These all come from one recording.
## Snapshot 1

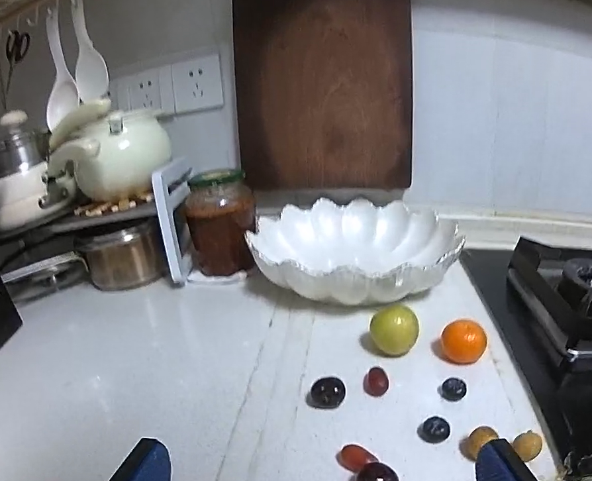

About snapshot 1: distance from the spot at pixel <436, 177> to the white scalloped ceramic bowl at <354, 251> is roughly 189 mm
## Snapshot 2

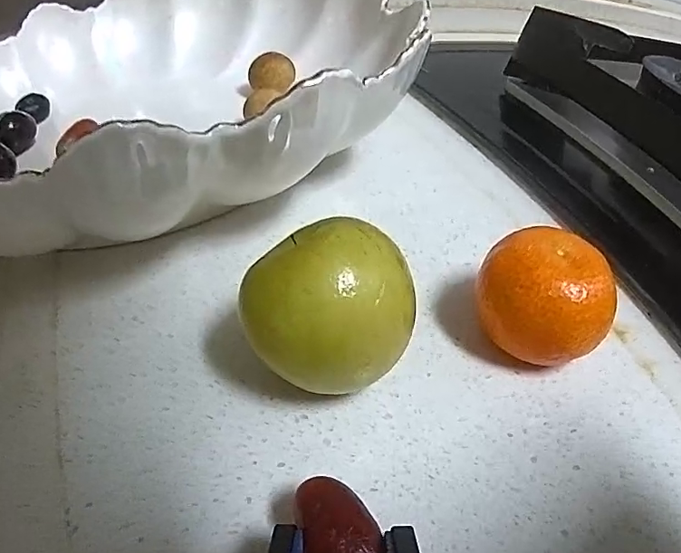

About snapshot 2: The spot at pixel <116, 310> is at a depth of 187 mm.
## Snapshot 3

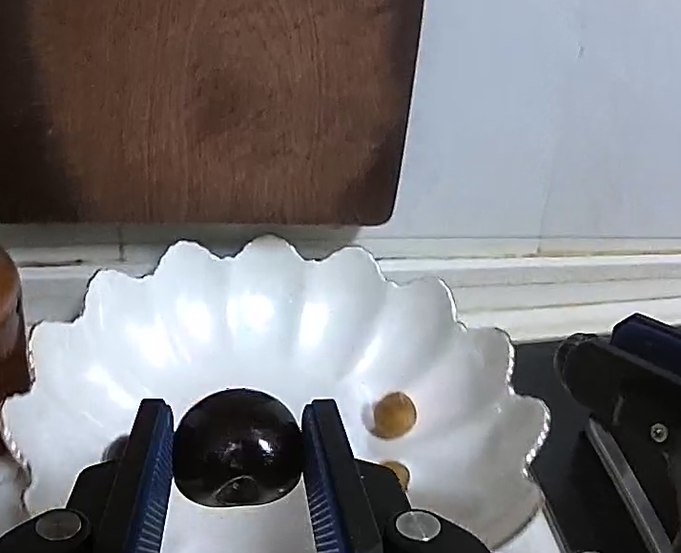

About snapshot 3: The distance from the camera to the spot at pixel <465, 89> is 390 mm.
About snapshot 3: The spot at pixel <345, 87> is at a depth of 338 mm.
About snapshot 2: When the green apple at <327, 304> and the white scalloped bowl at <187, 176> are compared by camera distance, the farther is the white scalloped bowl.
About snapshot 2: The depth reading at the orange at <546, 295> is 152 mm.
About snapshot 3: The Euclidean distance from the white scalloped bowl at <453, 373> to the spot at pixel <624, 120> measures 258 mm.
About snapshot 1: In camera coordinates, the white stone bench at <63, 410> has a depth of 333 mm.
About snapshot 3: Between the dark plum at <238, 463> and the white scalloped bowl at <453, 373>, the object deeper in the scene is the white scalloped bowl.
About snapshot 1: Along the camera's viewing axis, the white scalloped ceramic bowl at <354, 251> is 618 mm out.
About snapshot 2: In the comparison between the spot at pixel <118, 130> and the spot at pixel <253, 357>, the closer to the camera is the spot at pixel <118, 130>.
